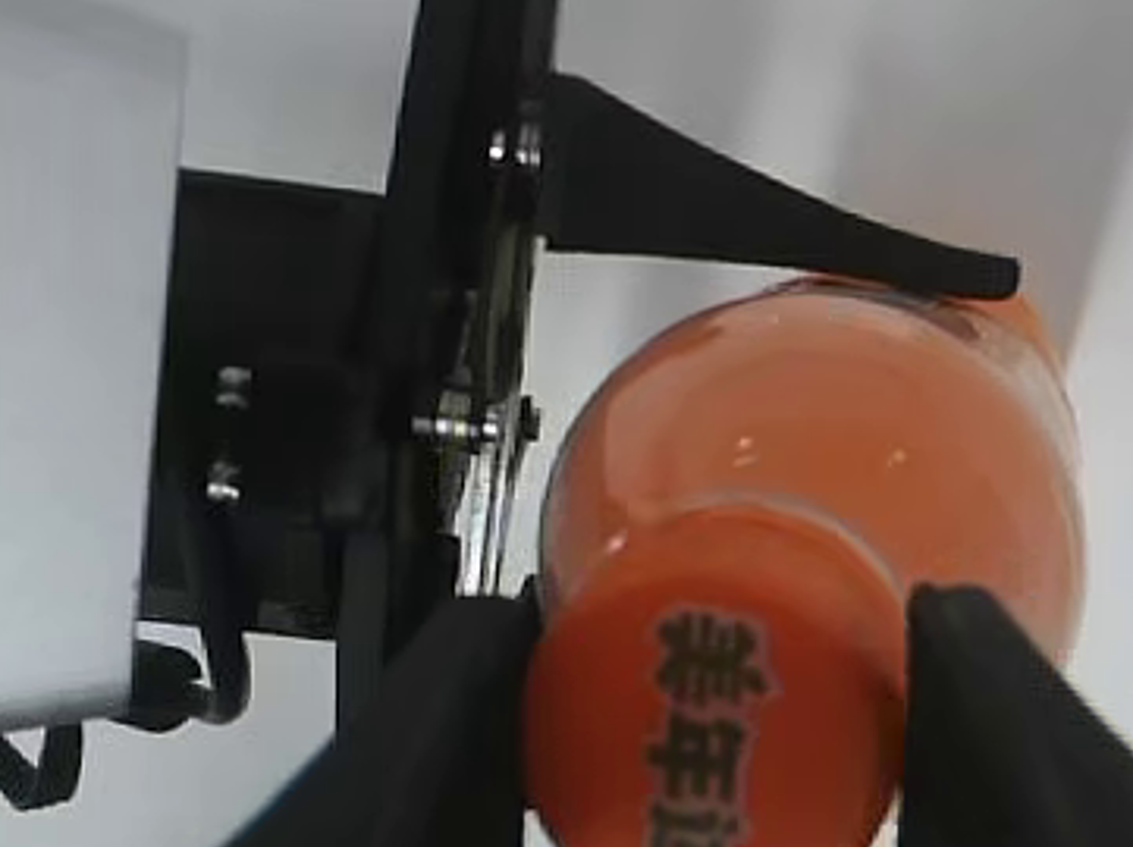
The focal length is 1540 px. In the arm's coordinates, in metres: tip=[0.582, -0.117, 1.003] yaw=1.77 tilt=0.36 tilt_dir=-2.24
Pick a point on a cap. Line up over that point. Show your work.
Cap: pixel (704, 760)
Going straight down, the gripper lands at: (720, 712)
Error right in the picture: about 0.001 m
Error up in the picture: about -0.001 m
Picture right, in the arm's axes = (cos(yaw), sin(yaw)) = (cos(1.77), sin(1.77)) = (-0.198, 0.980)
Picture up, in the arm's axes = (-sin(yaw), cos(yaw)) = (-0.980, -0.198)
Move = error right * picture right + error up * picture up = 0.001 * (-0.198, 0.980) + (-0.001) * (-0.980, -0.198) = (0.001, 0.001) m
Target = tip + move = (0.582, -0.117) + (0.001, 0.001) = (0.583, -0.116) m
Distance to move = sqrt(0.001^2 + 0.001^2) = 0.001 m
Lined up before the move (within 0.02 m)? 0.001 < 0.02, so yes
